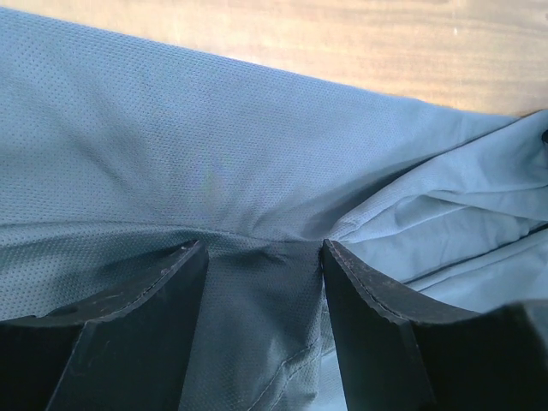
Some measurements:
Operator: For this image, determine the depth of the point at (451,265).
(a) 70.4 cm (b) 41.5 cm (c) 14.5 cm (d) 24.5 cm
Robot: d
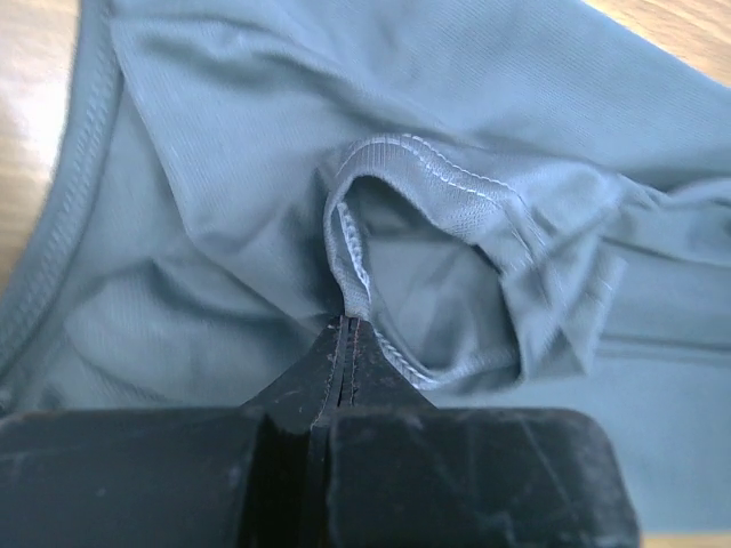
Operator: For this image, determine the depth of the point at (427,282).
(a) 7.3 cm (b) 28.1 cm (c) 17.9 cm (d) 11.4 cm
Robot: c
